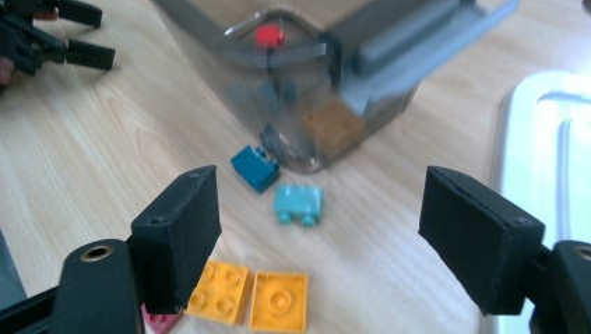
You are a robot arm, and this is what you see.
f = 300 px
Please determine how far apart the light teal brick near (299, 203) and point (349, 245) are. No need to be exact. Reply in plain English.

About 0.04 meters apart.

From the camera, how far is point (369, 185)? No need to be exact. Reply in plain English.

0.22 meters.

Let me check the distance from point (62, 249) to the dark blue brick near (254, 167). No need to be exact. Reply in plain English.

They're about 0.16 meters apart.

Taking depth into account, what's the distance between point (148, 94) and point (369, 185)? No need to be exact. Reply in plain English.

Just about 0.22 meters.

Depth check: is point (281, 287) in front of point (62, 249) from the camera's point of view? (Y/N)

Y

